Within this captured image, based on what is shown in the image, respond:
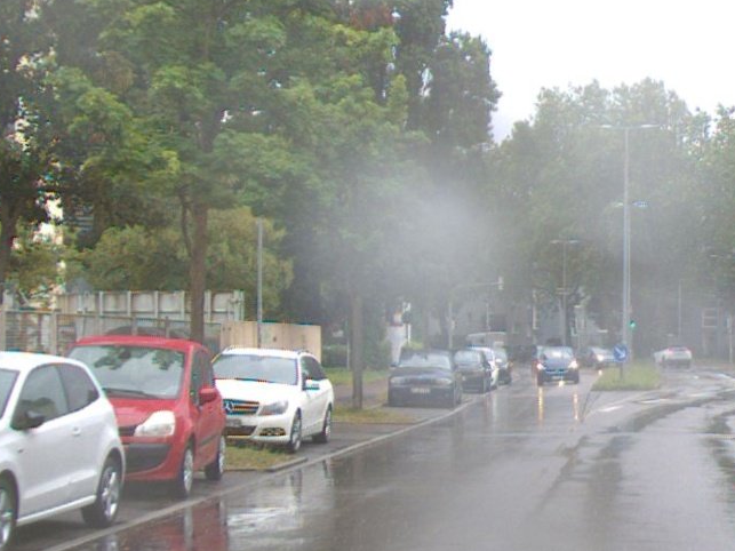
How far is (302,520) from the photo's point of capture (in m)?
27.4

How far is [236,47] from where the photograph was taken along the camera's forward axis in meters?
24.4

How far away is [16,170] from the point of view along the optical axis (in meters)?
37.2

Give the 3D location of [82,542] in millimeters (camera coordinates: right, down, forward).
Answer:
(-2258, 2055, 15362)

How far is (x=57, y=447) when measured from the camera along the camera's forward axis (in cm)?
1522

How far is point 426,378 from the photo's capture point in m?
47.5

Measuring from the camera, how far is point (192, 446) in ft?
64.2

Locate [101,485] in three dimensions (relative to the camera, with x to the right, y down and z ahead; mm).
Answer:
(-2234, 1709, 16243)

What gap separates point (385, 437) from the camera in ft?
104

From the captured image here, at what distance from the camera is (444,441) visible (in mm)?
47441

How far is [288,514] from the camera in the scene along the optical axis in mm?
27342

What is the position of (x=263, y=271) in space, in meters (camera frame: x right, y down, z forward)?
(-2.60, -0.08, 48.32)
